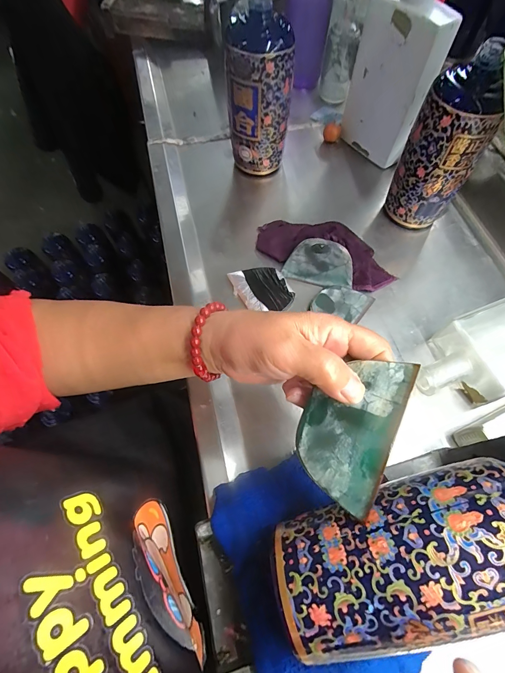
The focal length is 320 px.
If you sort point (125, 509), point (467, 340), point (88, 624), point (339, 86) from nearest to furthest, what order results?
point (88, 624) → point (125, 509) → point (467, 340) → point (339, 86)

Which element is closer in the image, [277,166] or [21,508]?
[21,508]

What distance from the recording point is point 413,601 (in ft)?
0.519

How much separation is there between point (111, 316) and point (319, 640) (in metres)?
0.257

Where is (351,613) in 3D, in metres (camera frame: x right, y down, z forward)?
(0.054, 0.149, 0.165)

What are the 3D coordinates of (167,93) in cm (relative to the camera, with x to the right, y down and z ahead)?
(-15.6, -45.4, 61.9)

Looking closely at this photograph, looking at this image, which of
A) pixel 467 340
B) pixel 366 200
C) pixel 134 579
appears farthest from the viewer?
pixel 366 200

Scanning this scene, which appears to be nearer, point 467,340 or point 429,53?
point 467,340

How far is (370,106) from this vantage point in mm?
466

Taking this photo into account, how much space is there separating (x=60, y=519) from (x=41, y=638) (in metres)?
0.052

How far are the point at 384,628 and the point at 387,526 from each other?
4.8 cm

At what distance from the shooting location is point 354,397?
0.640 ft

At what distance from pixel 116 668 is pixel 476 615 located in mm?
184

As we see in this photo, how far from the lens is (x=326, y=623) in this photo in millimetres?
167

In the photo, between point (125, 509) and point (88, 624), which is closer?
point (88, 624)

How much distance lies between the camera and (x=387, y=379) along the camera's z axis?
198 mm

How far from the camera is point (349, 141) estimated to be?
522 millimetres

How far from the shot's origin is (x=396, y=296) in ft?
1.296

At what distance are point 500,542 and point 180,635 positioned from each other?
197 mm

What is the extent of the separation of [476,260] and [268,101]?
34.2 centimetres

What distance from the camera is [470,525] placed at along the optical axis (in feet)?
0.538

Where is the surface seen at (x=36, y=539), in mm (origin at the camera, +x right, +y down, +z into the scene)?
(-113, 107, 172)

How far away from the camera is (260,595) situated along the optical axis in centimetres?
21.8
